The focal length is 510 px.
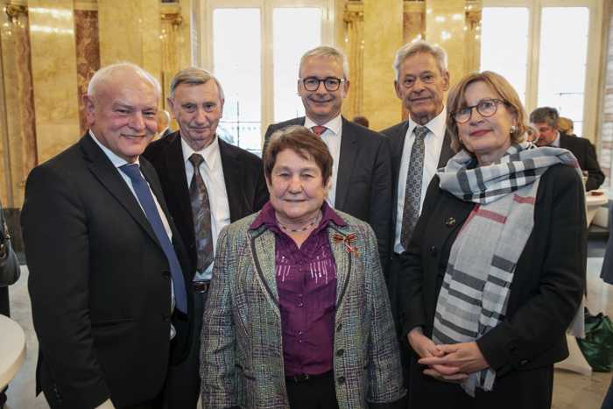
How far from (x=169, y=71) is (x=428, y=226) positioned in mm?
7658

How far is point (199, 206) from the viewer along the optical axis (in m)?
2.50

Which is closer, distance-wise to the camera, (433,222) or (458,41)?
(433,222)

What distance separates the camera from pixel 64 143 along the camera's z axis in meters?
8.38

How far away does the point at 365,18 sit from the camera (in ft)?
26.1

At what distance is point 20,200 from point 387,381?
28.1 ft

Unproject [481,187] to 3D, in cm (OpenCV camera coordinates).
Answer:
(67, -6, 194)

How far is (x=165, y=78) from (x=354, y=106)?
3.25 m

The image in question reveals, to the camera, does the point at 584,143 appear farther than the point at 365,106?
No

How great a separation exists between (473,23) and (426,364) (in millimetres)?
7825

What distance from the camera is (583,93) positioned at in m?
9.52

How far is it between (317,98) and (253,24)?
24.3ft

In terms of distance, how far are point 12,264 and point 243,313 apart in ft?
6.87

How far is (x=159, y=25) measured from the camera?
8039 millimetres

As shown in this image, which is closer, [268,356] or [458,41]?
[268,356]

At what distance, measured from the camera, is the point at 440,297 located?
2035 mm

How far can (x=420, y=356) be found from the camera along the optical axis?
207 centimetres

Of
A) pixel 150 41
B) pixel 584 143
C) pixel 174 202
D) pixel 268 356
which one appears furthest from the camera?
pixel 150 41

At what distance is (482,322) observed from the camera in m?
1.90

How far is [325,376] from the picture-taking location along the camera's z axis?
1.93 m

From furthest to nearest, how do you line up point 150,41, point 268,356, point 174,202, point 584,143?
point 150,41 > point 584,143 > point 174,202 > point 268,356

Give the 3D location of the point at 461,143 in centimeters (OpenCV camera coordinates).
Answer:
(67, -26, 218)

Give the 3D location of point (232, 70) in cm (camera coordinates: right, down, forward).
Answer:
(-140, -253, 956)
